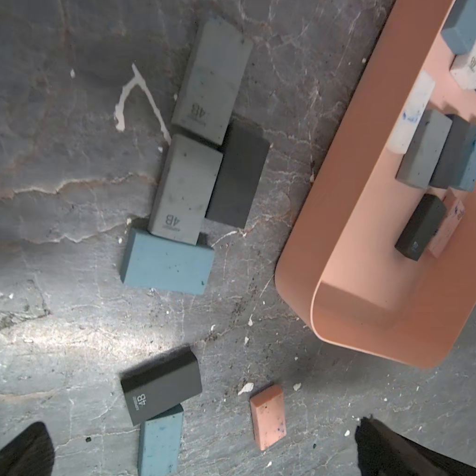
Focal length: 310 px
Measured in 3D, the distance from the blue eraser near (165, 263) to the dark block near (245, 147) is 6.7 cm.
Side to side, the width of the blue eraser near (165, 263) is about 2.4 cm.
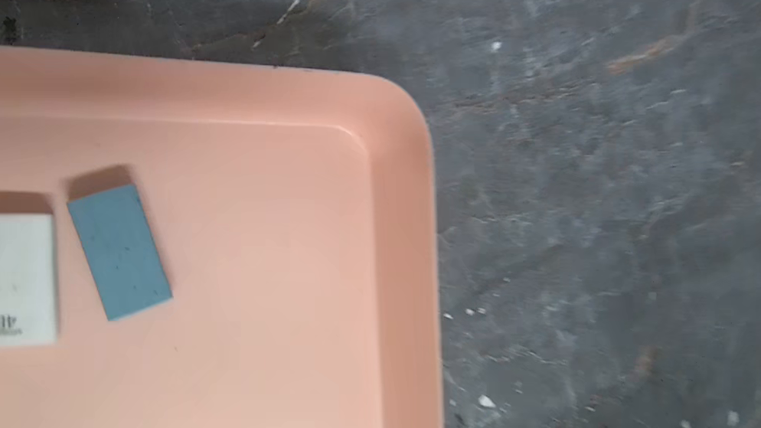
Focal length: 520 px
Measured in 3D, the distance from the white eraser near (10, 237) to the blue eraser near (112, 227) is 3.3 cm.
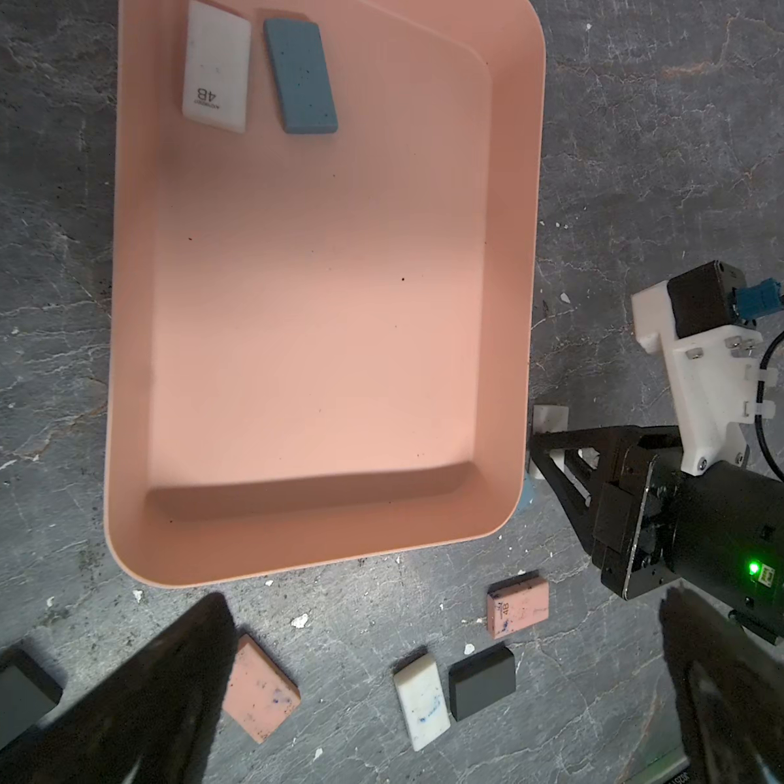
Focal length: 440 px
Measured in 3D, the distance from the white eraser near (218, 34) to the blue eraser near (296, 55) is 3.2 cm.
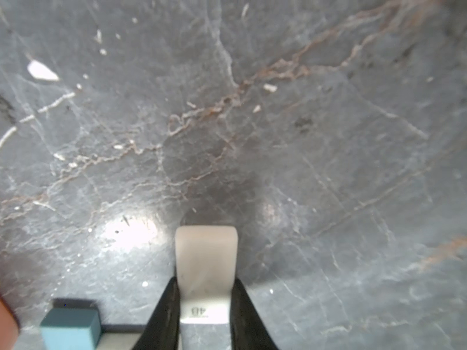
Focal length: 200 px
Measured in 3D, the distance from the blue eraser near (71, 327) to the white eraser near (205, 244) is 7.9 cm.
